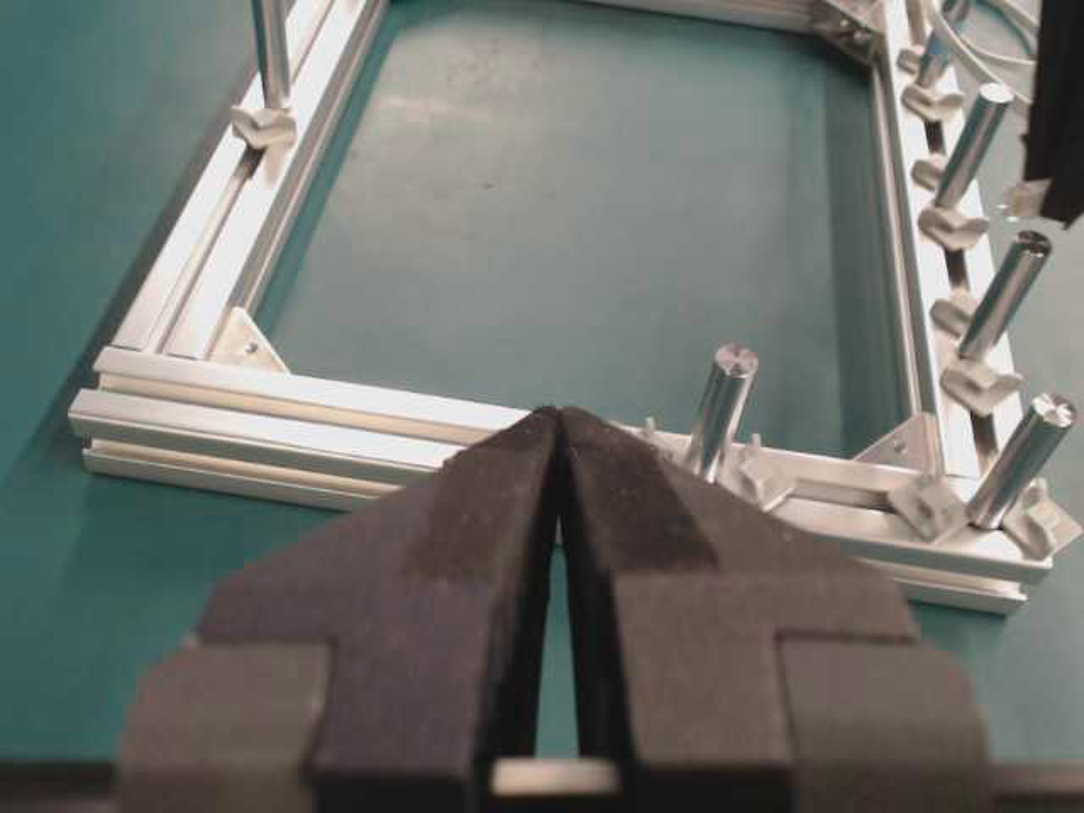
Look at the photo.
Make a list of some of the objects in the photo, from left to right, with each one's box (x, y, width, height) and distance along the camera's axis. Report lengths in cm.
aluminum profile frame: [69, 0, 983, 613], 33.8 cm
metal clamp bracket: [230, 107, 66, 44], 42.2 cm
silver metal rod: [252, 0, 39, 110], 40.8 cm
silver metal rod: [684, 344, 75, 139], 30.4 cm
metal clamp bracket: [718, 434, 78, 78], 33.3 cm
metal clamp bracket: [888, 474, 81, 68], 33.0 cm
metal clamp bracket: [901, 83, 63, 41], 47.2 cm
metal clamp bracket: [911, 154, 36, 37], 44.0 cm
silver metal rod: [916, 0, 56, 88], 47.6 cm
metal clamp bracket: [918, 205, 71, 46], 41.8 cm
metal clamp bracket: [930, 290, 47, 49], 38.6 cm
silver metal rod: [935, 83, 78, 125], 38.9 cm
metal clamp bracket: [940, 357, 83, 60], 36.5 cm
silver metal rod: [959, 230, 93, 131], 33.9 cm
silver metal rod: [967, 393, 109, 137], 29.5 cm
metal clamp bracket: [1003, 478, 81, 81], 32.9 cm

